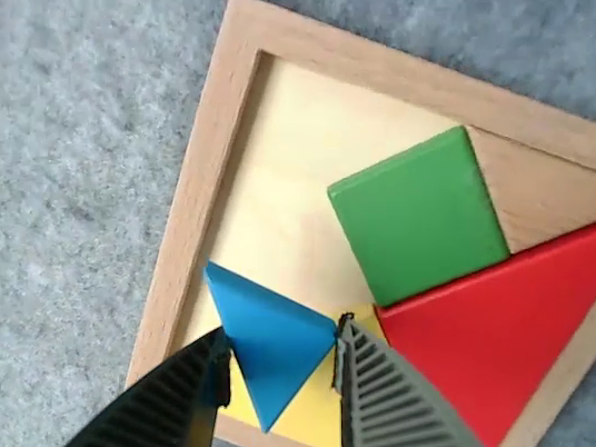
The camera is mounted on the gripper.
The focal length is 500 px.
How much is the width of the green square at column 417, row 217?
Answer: Roughly 4cm
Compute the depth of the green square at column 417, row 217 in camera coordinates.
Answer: Roughly 13cm
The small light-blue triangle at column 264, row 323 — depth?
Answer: Roughly 12cm
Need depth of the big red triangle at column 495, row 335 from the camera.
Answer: Roughly 13cm
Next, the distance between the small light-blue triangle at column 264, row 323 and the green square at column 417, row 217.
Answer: Roughly 5cm
